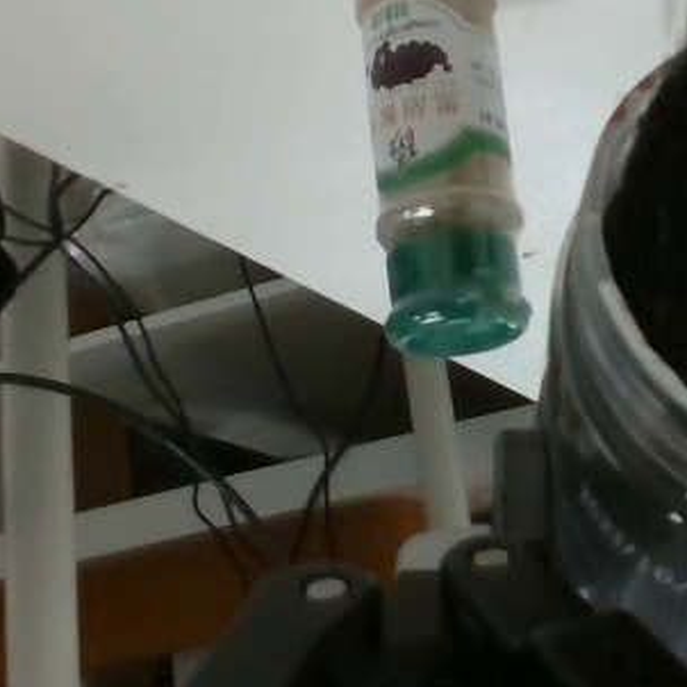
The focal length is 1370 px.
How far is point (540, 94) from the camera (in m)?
0.444
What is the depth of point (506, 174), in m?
0.353
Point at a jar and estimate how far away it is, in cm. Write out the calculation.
Position in the image: (449, 221)
Edge pixels: (374, 156), (508, 144)
Span in pixels = sqrt((508 - 374)^2 + (156 - 144)^2) = 135 px
Real span ≈ 3.4 cm
Distance from the camera = focal length * real span / span in pixels = 1370 * 3.4 / 135 = 34.5 cm
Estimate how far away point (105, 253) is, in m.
1.538
